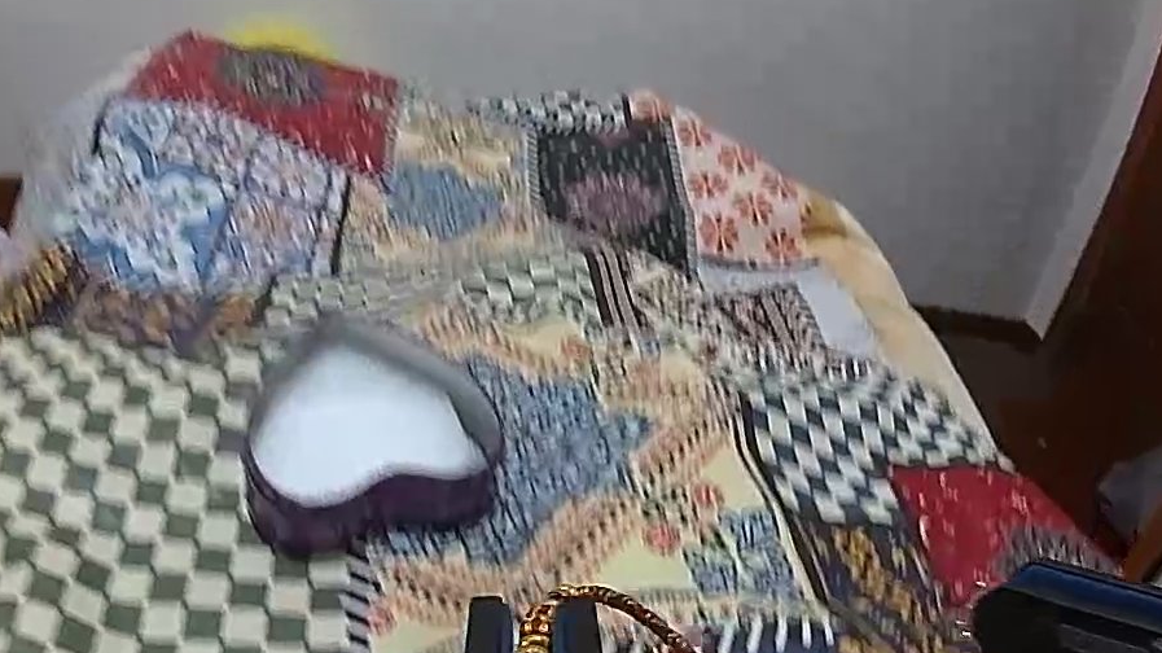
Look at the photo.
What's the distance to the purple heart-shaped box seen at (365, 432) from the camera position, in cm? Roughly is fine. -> Approximately 31 cm
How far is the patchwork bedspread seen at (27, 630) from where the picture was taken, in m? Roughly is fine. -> Approximately 0.22 m
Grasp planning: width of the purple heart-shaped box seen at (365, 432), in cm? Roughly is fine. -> Approximately 10 cm
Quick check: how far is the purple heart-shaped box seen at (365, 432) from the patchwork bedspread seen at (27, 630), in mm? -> Approximately 151 mm
